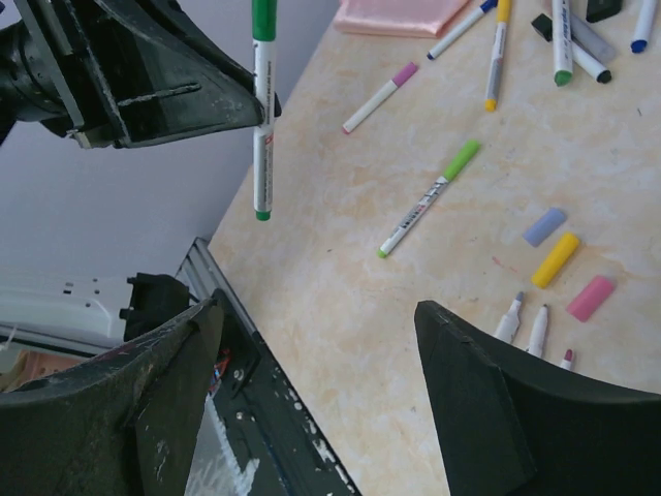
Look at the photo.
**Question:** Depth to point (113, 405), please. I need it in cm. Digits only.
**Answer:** 7.3

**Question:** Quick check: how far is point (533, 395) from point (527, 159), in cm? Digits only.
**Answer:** 31.0

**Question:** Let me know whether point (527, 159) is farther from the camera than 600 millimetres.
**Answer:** No.

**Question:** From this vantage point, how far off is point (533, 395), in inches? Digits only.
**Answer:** 2.7

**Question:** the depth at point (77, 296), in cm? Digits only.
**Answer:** 45.6

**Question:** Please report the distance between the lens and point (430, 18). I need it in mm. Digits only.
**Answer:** 484

